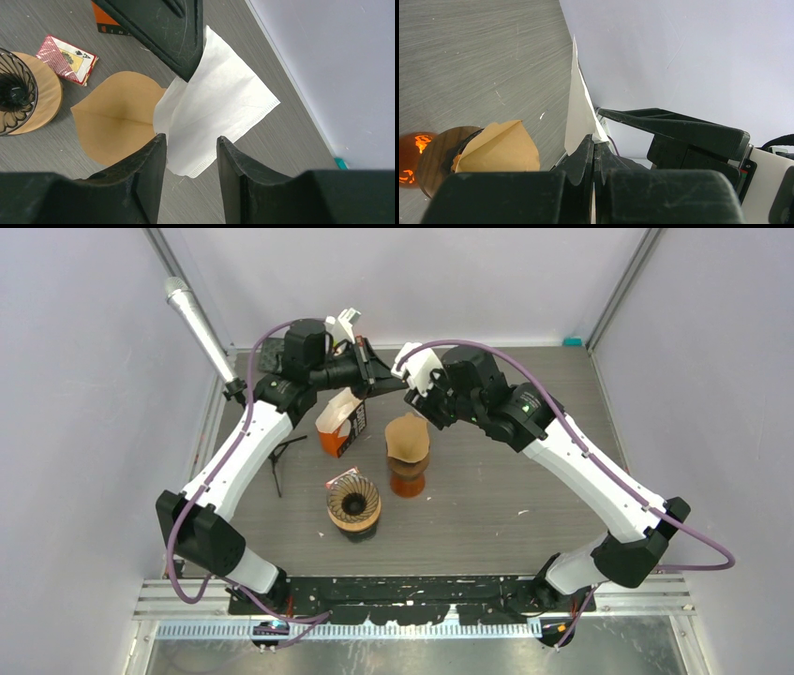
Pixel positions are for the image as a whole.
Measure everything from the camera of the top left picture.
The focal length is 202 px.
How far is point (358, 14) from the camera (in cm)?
41.8
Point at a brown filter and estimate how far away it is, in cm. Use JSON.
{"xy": [116, 119], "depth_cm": 28.5}
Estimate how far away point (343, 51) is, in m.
0.48
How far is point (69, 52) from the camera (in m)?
0.38
